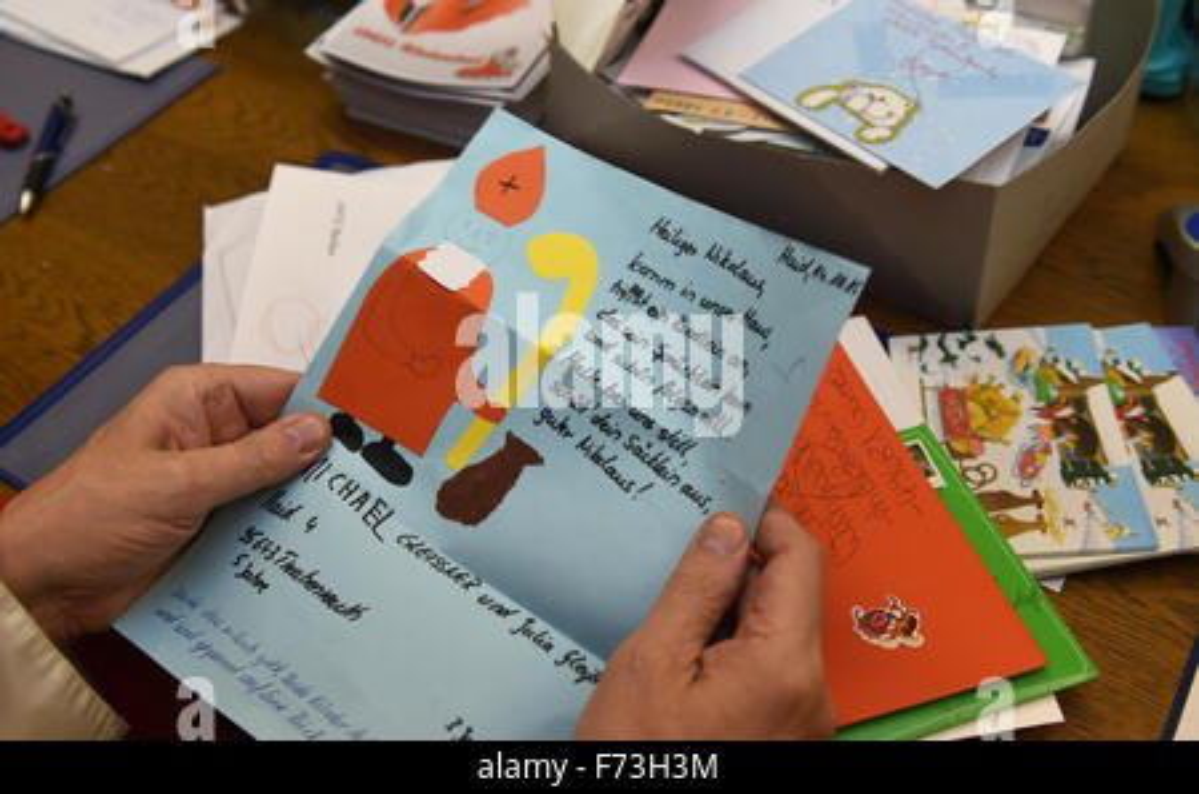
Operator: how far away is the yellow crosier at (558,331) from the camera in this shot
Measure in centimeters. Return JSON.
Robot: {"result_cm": 50.6}
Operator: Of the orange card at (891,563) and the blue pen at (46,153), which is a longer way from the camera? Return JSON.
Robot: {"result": "blue pen"}
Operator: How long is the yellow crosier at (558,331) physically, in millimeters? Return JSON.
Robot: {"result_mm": 108}
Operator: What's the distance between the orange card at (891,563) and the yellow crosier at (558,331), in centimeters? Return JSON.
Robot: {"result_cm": 16.9}
